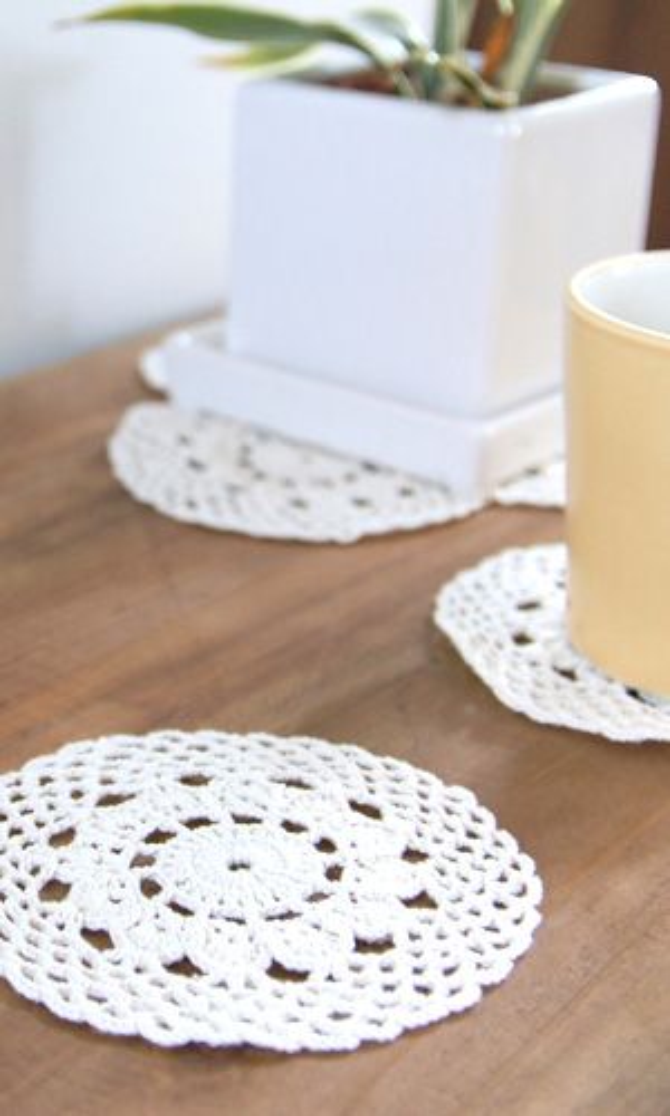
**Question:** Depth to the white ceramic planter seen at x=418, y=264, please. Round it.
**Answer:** In this image, the depth of the white ceramic planter seen at x=418, y=264 is roughly 83 cm.

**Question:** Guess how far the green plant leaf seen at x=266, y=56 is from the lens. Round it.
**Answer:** The green plant leaf seen at x=266, y=56 sits 83 cm from the camera.

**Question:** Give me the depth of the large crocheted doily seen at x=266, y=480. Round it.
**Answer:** The large crocheted doily seen at x=266, y=480 appears at a camera distance of 83 cm.

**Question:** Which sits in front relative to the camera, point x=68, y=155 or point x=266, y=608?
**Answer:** From the camera's viewpoint, the closer of point x=68, y=155 and point x=266, y=608 is point x=266, y=608.

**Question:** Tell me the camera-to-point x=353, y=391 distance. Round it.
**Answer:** From the lens, point x=353, y=391 is about 85 cm away.

